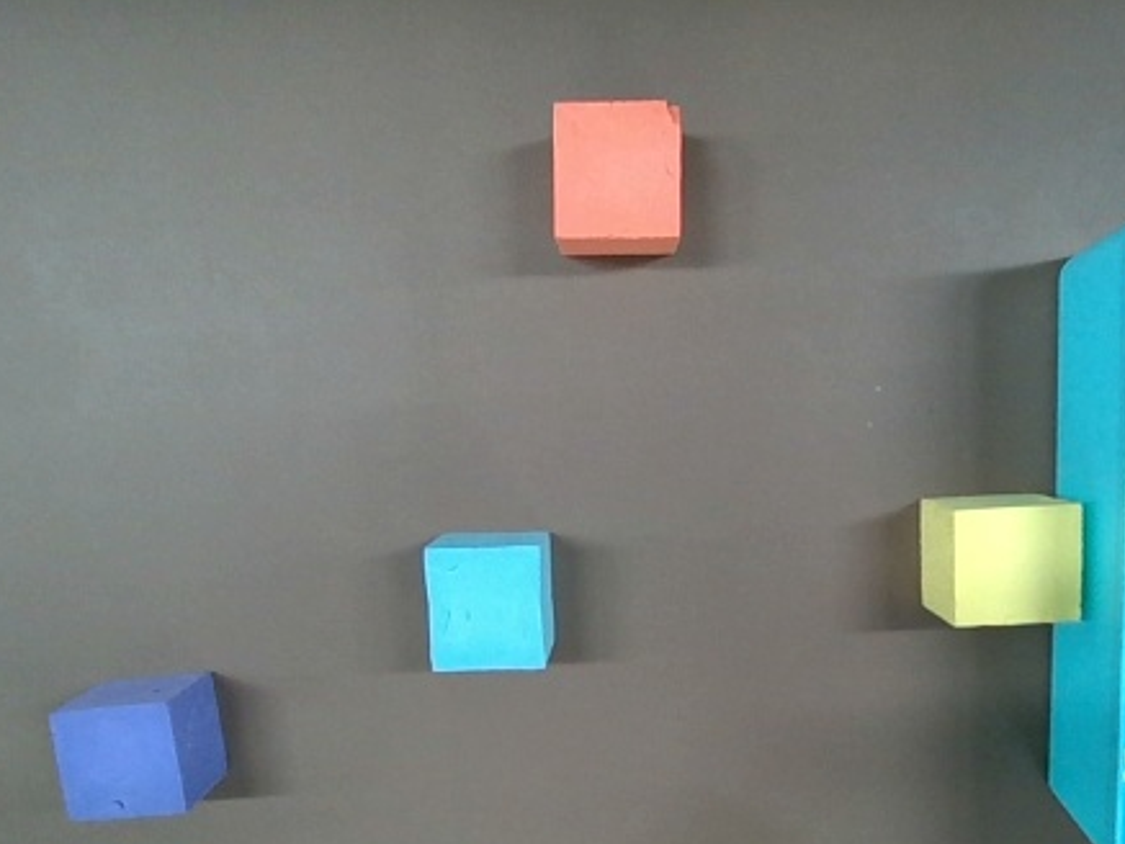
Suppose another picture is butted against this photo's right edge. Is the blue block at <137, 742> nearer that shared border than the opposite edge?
no
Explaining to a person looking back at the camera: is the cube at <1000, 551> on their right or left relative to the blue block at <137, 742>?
left
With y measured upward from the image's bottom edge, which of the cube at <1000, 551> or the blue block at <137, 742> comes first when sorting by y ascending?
the blue block
